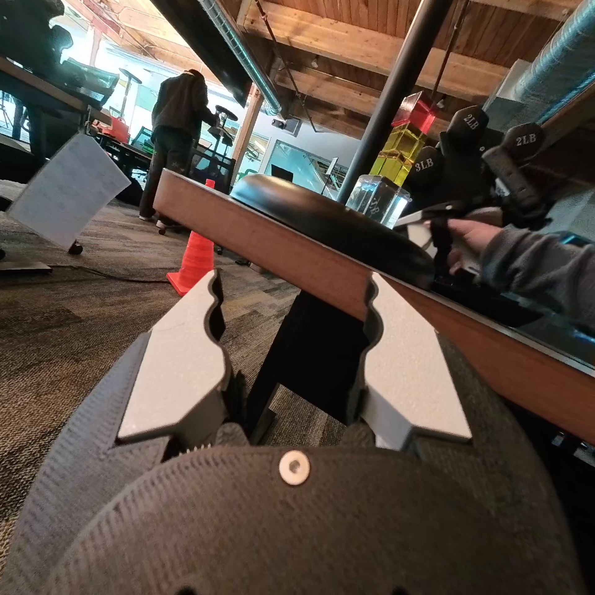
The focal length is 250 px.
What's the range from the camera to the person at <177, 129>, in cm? 257.6 cm, roughly.
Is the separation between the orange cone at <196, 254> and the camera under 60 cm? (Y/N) N.
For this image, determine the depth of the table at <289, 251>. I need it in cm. That's 16.3 cm.
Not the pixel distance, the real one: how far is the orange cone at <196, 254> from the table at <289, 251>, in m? roughly 1.568 m
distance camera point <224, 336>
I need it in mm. It's roughly 1368 mm from the lens.
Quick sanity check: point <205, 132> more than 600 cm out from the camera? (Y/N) N.
